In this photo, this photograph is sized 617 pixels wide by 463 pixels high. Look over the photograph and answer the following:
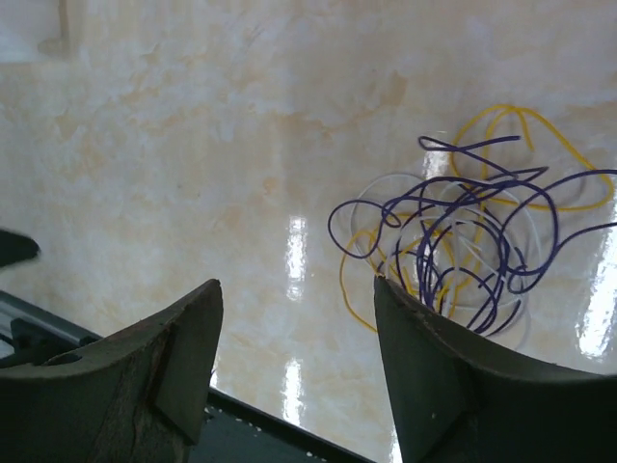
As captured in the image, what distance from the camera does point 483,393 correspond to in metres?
0.060

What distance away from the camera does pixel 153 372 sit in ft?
0.254

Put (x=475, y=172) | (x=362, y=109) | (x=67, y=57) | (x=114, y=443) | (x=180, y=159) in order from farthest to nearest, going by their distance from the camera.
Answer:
(x=67, y=57) > (x=180, y=159) > (x=362, y=109) > (x=475, y=172) > (x=114, y=443)

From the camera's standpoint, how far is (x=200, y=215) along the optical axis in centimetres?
33.1

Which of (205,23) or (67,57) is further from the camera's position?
(67,57)

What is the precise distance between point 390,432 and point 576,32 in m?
0.279

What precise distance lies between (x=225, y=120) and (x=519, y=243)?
22.5 centimetres

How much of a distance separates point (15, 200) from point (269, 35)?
0.418 metres

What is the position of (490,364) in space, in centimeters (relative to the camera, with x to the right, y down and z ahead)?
(3.4, 2.4, 7.0)

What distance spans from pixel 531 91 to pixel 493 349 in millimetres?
174

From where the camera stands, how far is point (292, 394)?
0.325 meters

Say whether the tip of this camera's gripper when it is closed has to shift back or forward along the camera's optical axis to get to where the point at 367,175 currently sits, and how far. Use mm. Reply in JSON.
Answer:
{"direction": "forward", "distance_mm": 102}

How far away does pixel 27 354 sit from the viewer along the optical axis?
0.473 metres

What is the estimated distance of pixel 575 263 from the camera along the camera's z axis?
20.6 centimetres

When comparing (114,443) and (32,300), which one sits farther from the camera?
(32,300)

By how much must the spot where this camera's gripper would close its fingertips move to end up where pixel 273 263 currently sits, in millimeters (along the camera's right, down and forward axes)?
(-24, 3, 155)

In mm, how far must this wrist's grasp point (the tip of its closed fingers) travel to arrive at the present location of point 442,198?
127

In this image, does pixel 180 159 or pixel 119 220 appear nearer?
pixel 180 159

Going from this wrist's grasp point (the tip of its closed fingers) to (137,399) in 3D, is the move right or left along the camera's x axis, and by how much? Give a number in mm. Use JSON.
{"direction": "left", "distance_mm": 28}

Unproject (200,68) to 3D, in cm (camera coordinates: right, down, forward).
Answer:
(-8.6, -13.2, 29.7)

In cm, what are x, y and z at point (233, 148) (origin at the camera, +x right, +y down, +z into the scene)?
(-5.9, -6.9, 29.9)

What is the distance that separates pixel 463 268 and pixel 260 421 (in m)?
0.238

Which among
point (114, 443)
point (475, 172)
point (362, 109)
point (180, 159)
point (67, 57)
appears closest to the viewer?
point (114, 443)

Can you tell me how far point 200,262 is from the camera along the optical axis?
34.4 centimetres

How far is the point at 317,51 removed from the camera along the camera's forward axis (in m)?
0.250

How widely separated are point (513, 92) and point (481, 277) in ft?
0.352

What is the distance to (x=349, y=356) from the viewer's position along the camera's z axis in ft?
0.948
